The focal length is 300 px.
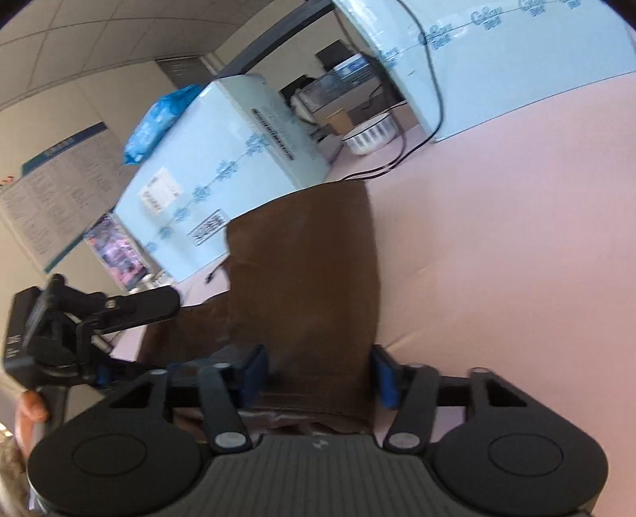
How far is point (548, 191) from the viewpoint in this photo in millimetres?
164

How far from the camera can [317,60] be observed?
302.9cm

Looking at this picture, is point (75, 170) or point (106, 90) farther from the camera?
point (106, 90)

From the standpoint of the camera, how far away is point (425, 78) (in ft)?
1.014

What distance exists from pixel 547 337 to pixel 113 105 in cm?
304.1

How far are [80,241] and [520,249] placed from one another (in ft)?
7.033

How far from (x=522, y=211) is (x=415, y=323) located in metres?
0.114

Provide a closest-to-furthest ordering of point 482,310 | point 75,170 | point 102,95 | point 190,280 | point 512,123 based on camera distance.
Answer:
point 482,310 → point 512,123 → point 190,280 → point 75,170 → point 102,95

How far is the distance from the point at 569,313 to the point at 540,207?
96mm

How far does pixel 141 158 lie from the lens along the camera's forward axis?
1.570ft

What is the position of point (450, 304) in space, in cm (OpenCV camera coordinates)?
(7.5, 1.3, 15.9)

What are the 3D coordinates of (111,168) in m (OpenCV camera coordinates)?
(-1.595, -0.880, 1.765)

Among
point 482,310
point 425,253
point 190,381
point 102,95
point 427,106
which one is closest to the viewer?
point 190,381

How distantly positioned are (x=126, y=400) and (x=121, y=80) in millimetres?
3302

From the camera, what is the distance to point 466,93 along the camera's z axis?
30.7 cm

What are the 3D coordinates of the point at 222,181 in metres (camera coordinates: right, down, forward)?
(-0.180, -0.188, 0.512)

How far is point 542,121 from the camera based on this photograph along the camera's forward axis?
23.6 centimetres

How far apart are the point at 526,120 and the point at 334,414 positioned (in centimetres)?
38.6

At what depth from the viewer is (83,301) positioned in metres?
0.114

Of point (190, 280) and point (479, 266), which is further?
point (190, 280)

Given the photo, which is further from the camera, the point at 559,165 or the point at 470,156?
the point at 470,156

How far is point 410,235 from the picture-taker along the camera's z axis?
23.8 centimetres

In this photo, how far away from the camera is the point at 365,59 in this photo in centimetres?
169.9
